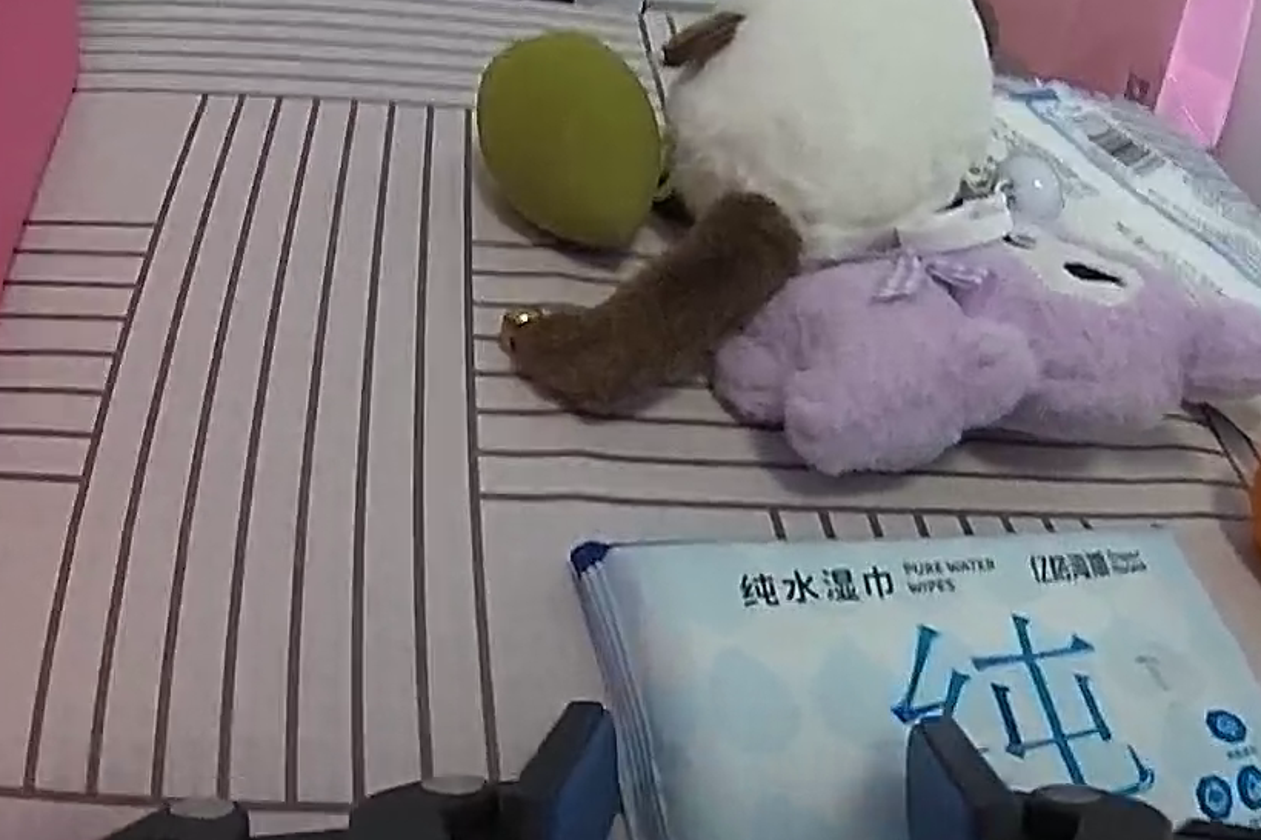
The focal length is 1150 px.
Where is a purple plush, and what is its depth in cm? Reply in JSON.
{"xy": [875, 363], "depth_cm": 20.9}
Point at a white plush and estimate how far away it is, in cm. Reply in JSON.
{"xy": [849, 93], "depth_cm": 23.0}
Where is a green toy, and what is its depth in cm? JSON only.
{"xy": [568, 120], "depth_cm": 24.0}
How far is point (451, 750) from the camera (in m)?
0.165
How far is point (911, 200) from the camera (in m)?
0.234
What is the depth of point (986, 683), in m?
0.184
